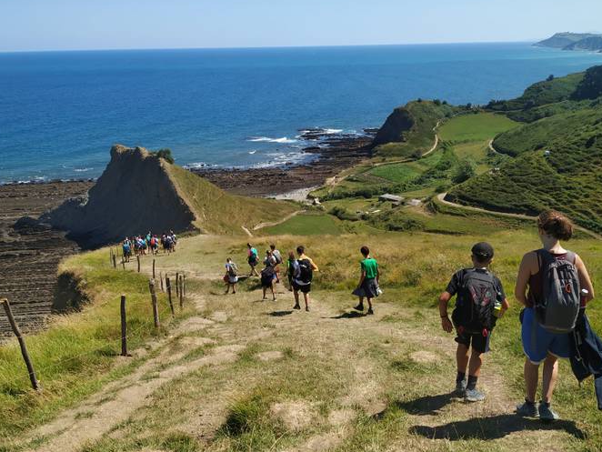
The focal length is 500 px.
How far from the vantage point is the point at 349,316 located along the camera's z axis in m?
15.5

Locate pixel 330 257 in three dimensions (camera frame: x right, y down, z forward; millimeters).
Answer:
(1489, 1605, 24976)

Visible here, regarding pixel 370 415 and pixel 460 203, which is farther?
pixel 460 203

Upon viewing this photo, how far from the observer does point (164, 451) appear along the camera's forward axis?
7.03 metres

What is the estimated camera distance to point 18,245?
56616 millimetres

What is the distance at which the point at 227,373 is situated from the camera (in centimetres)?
1039

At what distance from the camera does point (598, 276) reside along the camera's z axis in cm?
1688

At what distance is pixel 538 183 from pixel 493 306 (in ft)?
236

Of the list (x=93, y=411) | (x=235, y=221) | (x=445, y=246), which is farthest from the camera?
(x=235, y=221)

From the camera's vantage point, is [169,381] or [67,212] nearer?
[169,381]

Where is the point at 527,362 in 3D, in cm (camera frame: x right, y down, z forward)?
(318, 191, 694)

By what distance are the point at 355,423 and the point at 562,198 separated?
6760 cm

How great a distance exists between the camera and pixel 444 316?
7.41 m

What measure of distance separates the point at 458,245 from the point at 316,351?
24053 millimetres

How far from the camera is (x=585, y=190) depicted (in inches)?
2595

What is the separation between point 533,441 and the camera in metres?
6.36

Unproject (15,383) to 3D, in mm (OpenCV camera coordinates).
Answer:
(-6044, 3326, 10518)

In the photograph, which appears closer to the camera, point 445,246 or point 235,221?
point 445,246

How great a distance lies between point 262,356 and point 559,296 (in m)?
6.94

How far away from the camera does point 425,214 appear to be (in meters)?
68.5

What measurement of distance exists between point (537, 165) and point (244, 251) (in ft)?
204

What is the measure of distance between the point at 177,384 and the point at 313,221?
177 ft

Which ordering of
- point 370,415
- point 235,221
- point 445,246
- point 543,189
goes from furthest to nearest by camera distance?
point 543,189
point 235,221
point 445,246
point 370,415
